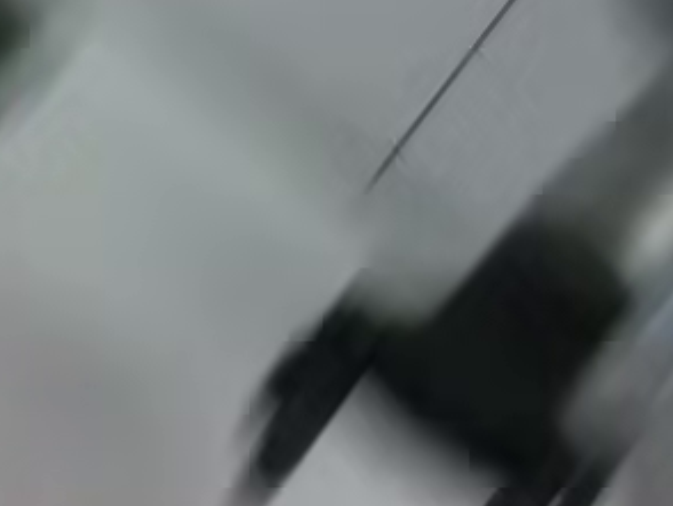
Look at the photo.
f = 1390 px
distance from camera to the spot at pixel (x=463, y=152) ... 92 cm.
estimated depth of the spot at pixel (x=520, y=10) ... 88 cm.
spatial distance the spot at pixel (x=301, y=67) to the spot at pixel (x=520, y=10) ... 15 cm.
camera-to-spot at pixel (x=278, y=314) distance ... 68 cm.
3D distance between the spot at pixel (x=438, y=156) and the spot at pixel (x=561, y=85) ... 9 cm.
